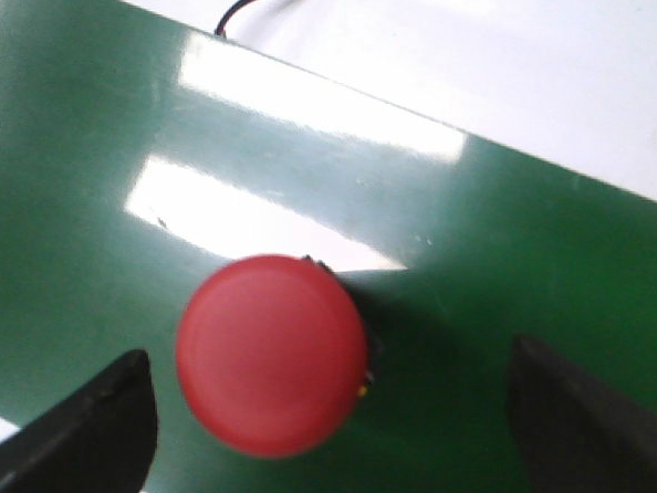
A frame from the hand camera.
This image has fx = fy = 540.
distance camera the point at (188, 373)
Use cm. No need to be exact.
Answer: 11
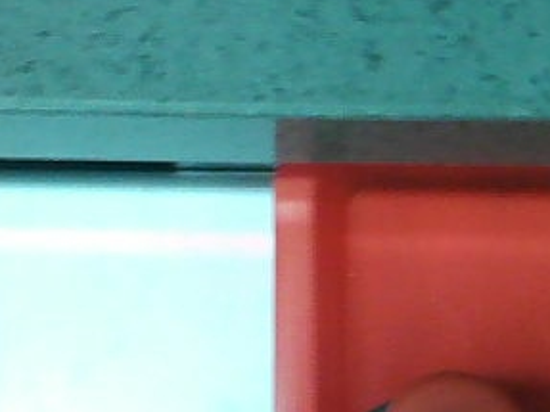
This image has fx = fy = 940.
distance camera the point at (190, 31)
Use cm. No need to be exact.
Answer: 24
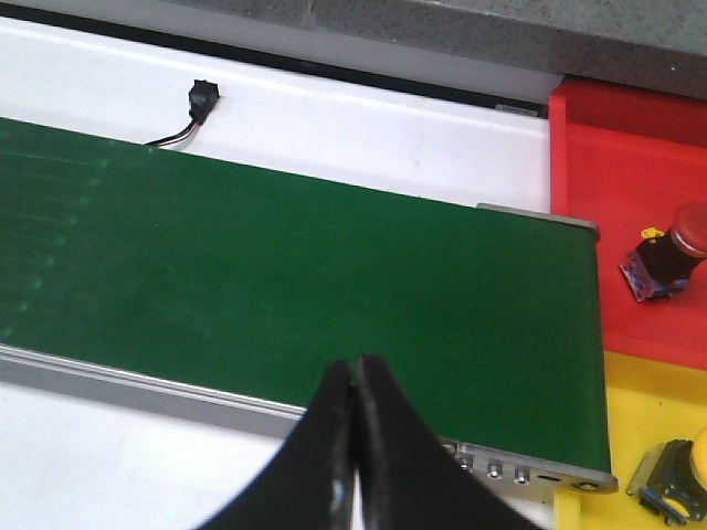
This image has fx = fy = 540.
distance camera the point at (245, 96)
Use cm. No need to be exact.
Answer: 49
